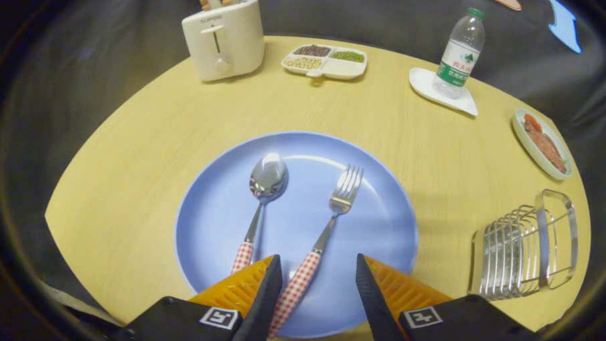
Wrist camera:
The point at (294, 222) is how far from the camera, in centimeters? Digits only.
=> 19.6
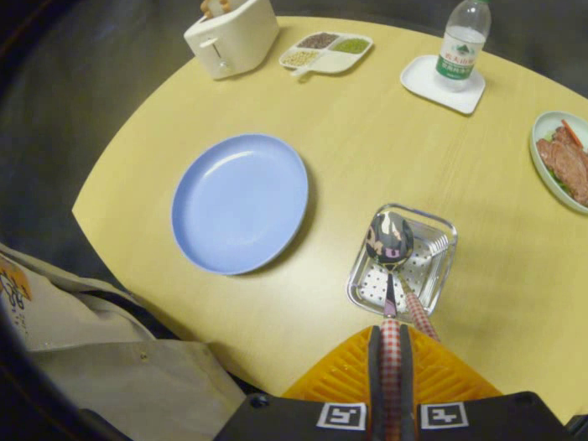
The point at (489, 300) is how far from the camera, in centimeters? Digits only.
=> 24.9
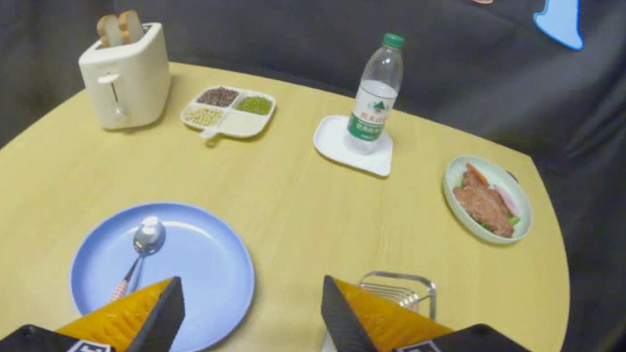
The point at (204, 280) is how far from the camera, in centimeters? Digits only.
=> 28.7
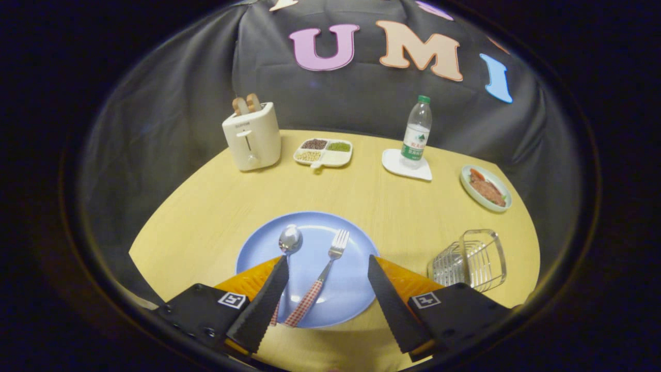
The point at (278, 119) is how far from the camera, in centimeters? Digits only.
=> 71.5
